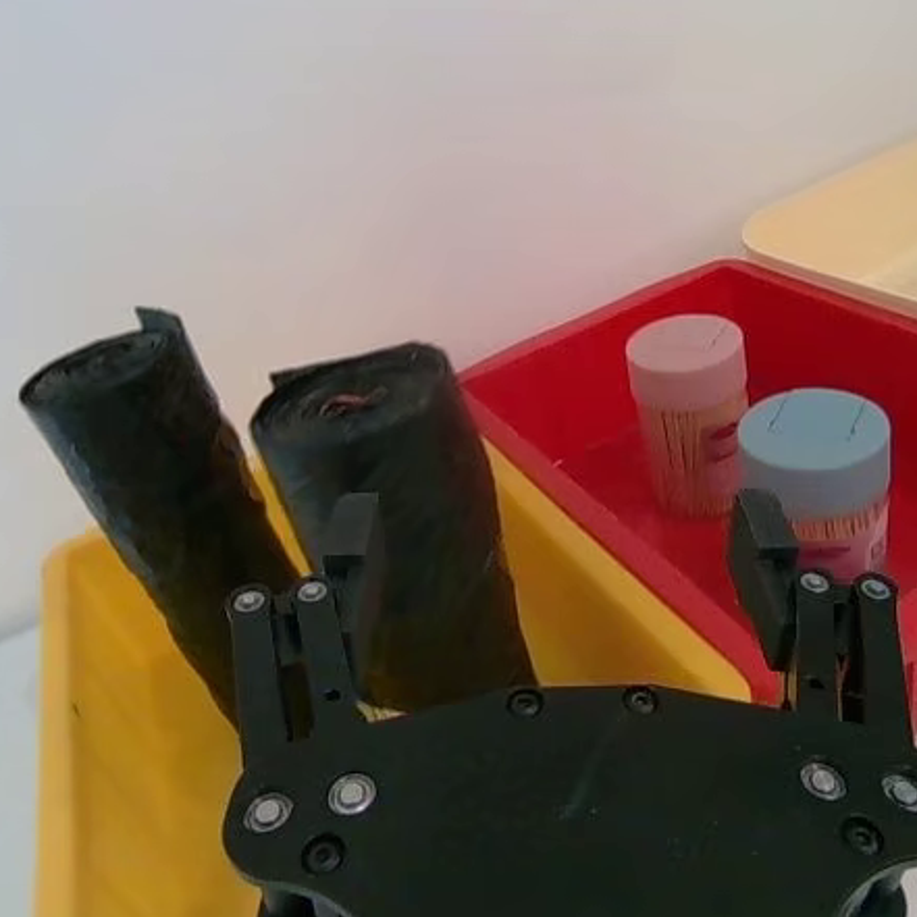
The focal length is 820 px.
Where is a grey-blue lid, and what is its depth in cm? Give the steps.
Pixel: (816, 443)
Edges: (741, 454), (888, 454)
Size in pixels = 888 - 741 = 147 px
True size: about 4.5 cm
Depth = focal length * true size / size in pixels = 820 * 4.5 / 147 = 25.1 cm
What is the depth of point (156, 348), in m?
0.245
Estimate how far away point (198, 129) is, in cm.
36.4
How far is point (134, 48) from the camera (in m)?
0.340
